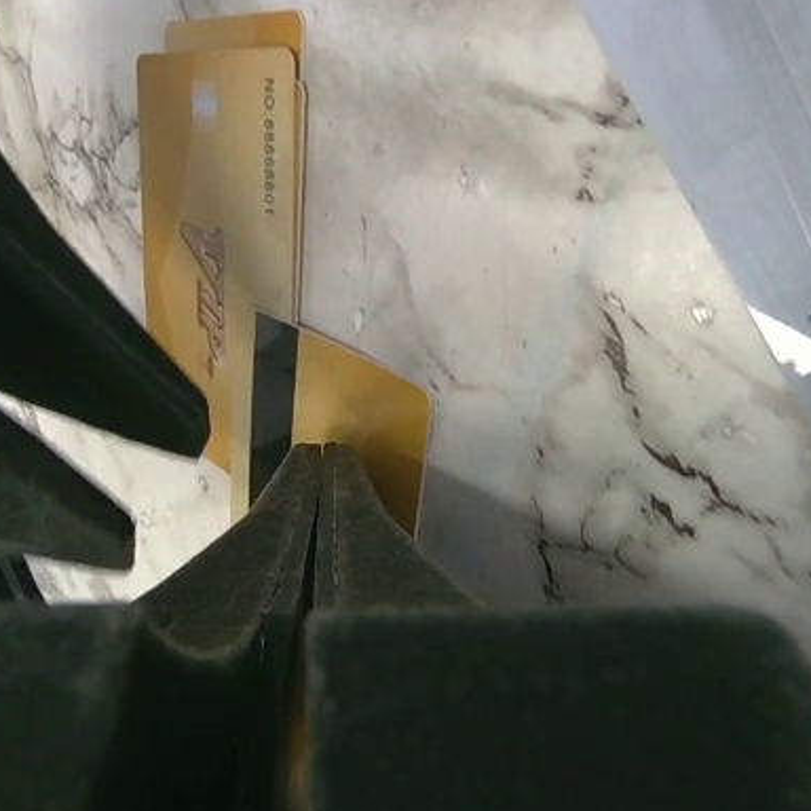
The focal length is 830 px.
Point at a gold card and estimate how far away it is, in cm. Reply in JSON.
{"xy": [216, 106], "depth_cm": 16.9}
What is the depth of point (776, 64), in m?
0.083
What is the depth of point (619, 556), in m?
0.109
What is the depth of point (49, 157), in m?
0.258
